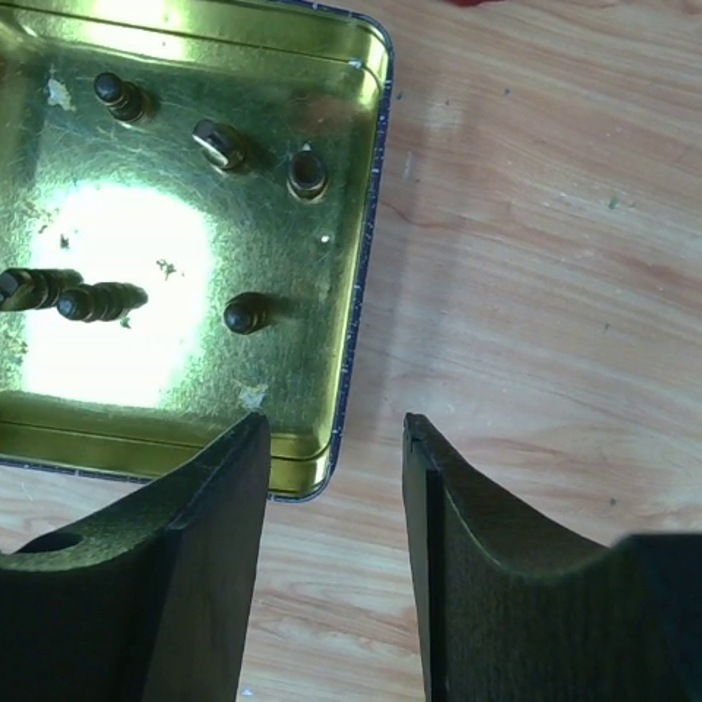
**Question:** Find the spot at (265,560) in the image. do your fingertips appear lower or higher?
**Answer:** higher

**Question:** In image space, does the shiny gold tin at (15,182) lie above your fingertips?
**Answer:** yes

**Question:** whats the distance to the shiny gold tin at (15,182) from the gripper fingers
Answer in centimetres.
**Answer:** 19.5

